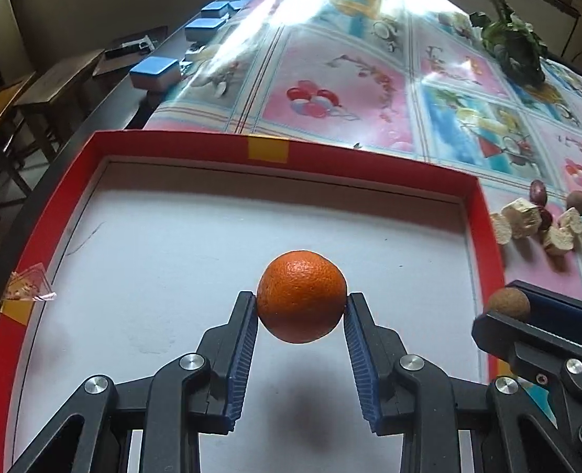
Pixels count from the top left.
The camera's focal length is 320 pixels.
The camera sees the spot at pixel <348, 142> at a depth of 0.245 m.
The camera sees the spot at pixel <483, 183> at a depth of 0.226 m.
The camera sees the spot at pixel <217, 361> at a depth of 0.082 m.
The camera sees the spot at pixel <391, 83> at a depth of 0.289 m.
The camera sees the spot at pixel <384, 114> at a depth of 0.269 m.
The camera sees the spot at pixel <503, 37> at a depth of 0.327 m.
